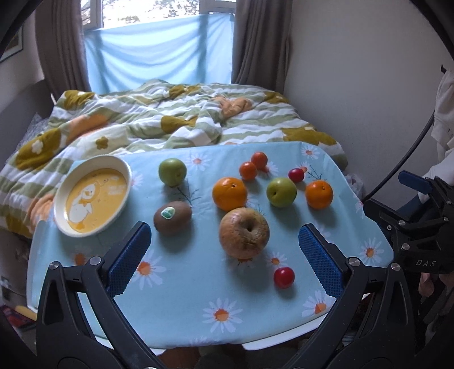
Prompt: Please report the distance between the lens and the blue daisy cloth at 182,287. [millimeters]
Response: 202 millimeters

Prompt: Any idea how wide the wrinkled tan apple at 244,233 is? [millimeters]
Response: 68 millimeters

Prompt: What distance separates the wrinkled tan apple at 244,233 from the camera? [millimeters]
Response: 209 millimeters

